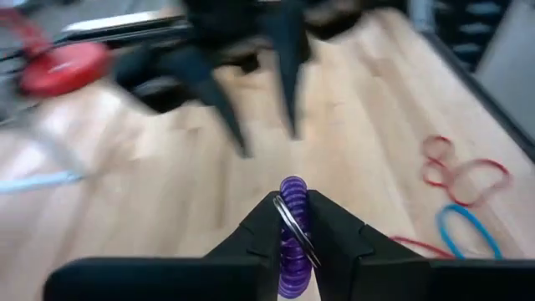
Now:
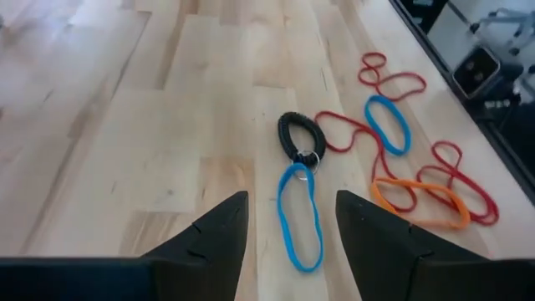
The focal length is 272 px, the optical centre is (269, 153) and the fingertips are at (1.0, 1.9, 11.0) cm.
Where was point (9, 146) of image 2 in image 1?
out of view
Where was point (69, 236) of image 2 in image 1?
out of view
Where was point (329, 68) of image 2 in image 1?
[389, 171]
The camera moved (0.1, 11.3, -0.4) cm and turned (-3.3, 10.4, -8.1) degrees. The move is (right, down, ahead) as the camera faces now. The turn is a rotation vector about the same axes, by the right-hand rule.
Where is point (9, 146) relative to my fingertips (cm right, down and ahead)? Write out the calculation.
Match in image 1: out of view, so can't triangulate
Estimated depth ≈ 20.7 cm
Right of the camera ≈ -20.1 cm
Down from the camera ≈ -0.5 cm
From the fingertips = (right, down, depth) - fingertips = (-20.1, -0.5, 20.7) - (1.0, 1.9, 11.0) = (-21.1, -2.4, 9.7) cm
Is that point where the fingertips would close? no
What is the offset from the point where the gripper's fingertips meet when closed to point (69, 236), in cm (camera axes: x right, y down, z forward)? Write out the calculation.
Match in image 1: out of view, so can't triangulate
Estimated depth ≈ 17.1 cm
Right of the camera ≈ -12.8 cm
Down from the camera ≈ 5.3 cm
From the fingertips = (right, down, depth) - fingertips = (-12.8, 5.3, 17.1) - (1.0, 1.9, 11.0) = (-13.8, 3.4, 6.1) cm
Is that point where the fingertips would close? no
